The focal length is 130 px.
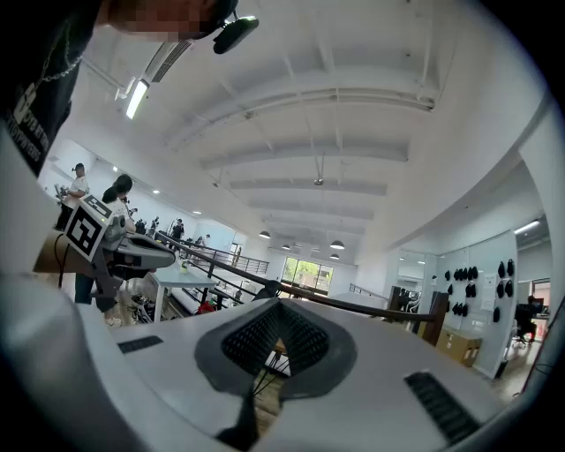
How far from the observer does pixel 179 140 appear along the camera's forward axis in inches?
100.49

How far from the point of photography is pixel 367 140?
1.979 m

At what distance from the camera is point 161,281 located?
1.024 metres

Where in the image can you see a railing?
[371, 305]

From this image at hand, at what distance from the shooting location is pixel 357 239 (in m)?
6.232

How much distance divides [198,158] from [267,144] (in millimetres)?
2625

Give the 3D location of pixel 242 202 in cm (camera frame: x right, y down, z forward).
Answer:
(-183.3, -132.1, 592.0)

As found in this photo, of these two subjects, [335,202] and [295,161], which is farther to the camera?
[335,202]

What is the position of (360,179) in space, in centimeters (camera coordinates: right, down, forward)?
(208.8, -138.0, 313.5)

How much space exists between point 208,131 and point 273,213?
449.5 cm

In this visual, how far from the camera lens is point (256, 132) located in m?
2.466

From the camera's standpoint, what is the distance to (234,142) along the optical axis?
2831mm

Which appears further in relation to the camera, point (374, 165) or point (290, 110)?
point (374, 165)

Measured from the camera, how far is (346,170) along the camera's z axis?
9.802 ft

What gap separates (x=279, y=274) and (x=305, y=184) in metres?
4.419

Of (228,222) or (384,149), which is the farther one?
(228,222)

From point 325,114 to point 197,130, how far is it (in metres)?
2.640

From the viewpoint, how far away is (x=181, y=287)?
1.213 metres
